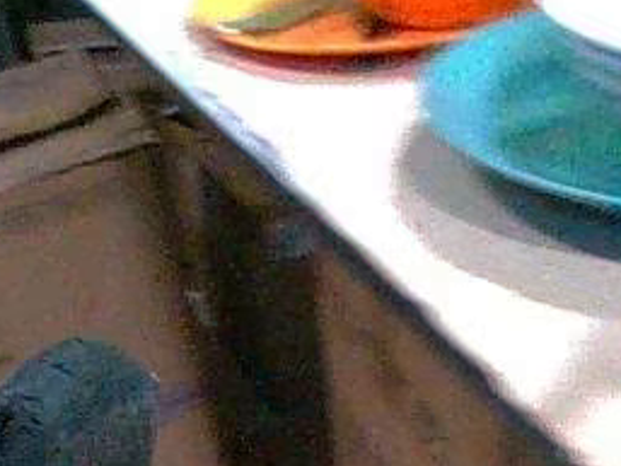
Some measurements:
### Guess how far point (39, 148) is from the lens.
About 90.4 cm from the camera.

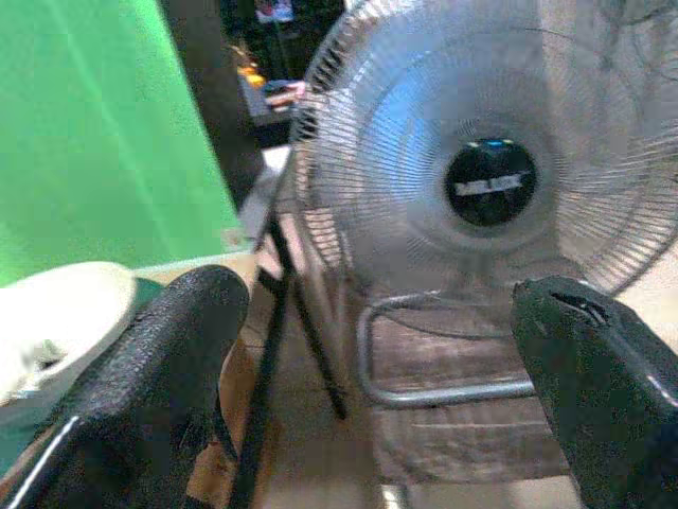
### Guess how far point (425, 424) is from the lens.
About 55.6 cm from the camera.

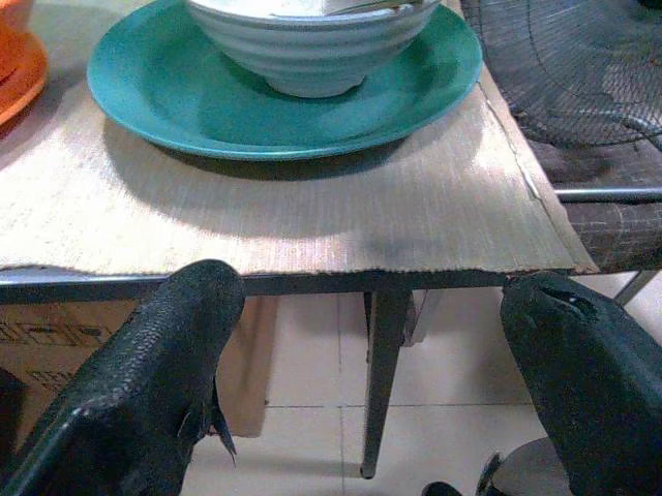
### Guess how far point (200, 119) is from the lens.
About 22.6 cm from the camera.

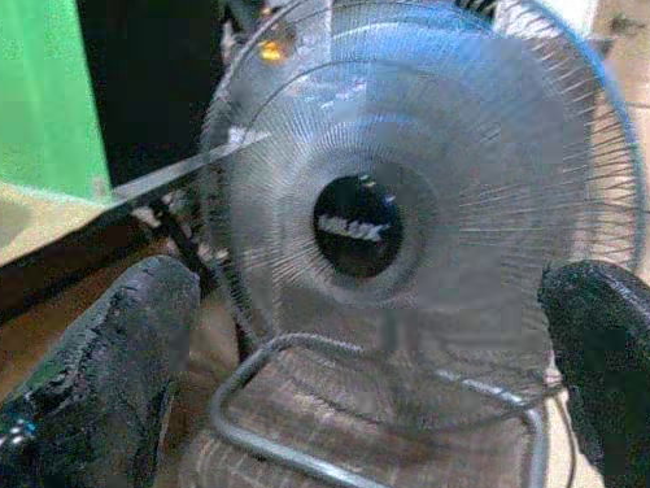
### Guess how far point (526, 83) is from the lens.
About 37.6 cm from the camera.

